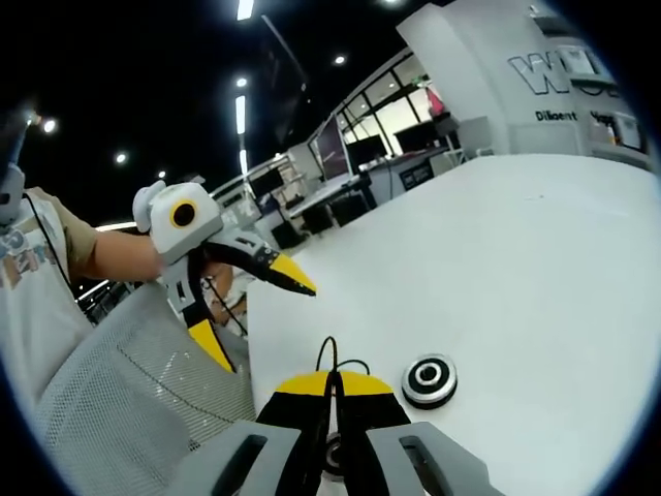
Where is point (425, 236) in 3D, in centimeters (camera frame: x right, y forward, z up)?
(16.5, 36.7, 4.6)

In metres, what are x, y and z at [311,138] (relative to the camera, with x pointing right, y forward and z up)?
(-0.501, 4.444, 2.820)

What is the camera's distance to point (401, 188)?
6.228ft

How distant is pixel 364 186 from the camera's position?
2.537 feet

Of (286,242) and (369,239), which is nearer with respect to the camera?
(369,239)

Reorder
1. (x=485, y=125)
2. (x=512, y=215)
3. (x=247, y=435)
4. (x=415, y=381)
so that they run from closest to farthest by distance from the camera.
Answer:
(x=247, y=435) → (x=415, y=381) → (x=512, y=215) → (x=485, y=125)

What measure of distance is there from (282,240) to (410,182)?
2.174m

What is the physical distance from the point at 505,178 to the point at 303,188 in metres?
4.290

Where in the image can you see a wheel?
[333, 455]

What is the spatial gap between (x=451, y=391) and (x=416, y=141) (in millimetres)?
3368

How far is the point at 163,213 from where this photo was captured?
0.147 m

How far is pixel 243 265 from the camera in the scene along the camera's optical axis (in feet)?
0.663

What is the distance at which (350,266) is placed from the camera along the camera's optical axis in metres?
0.394

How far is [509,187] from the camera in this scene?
379 millimetres

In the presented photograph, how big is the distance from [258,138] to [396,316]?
4.471 meters

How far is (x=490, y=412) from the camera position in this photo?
93 millimetres

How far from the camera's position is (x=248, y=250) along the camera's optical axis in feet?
0.650

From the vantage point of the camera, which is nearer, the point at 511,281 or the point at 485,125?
the point at 511,281
